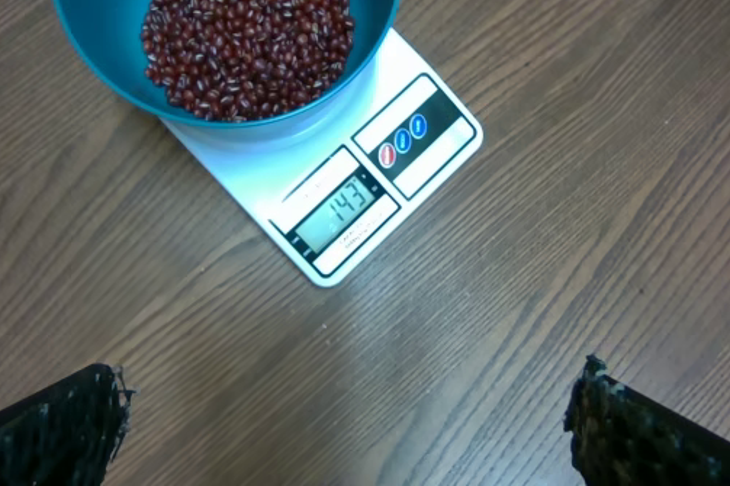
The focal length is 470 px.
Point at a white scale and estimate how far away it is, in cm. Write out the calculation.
Position in the image: (328, 176)
Endpoints: (245, 208), (414, 49)
Apparent span = sqrt((414 - 245)^2 + (208 - 49)^2) = 232 px
True span ≈ 15.1 cm
Depth = focal length * true span / apparent span = 470 * 15.1 / 232 = 30.6 cm
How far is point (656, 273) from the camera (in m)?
0.327
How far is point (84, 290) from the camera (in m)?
0.300
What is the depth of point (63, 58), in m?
0.316
